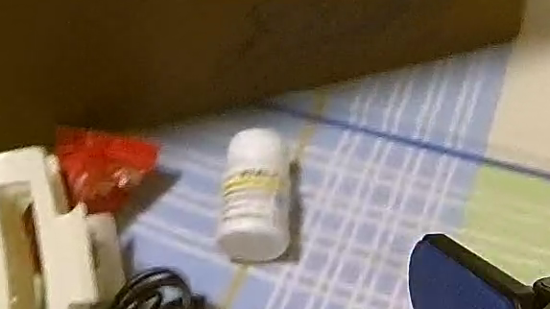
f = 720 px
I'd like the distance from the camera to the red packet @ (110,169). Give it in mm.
About 291 millimetres from the camera.
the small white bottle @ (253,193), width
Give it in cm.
Roughly 3.0 centimetres.
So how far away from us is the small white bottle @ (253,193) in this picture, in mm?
Close to 266 millimetres.
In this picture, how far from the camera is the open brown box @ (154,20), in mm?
I'd say 272 millimetres.
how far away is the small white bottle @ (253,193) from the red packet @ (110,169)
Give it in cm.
It comes to 6.2 centimetres.
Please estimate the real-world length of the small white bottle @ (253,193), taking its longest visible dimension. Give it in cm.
Approximately 5.4 centimetres.
